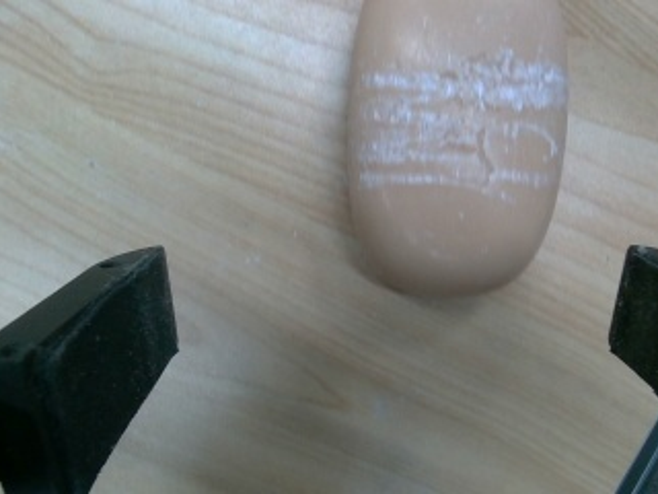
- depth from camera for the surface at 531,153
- 4 inches.
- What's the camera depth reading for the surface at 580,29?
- 5 inches.
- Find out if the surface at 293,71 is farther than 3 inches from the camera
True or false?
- True.
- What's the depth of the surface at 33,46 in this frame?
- 5 inches.
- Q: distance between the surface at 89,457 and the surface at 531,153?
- 4 inches.
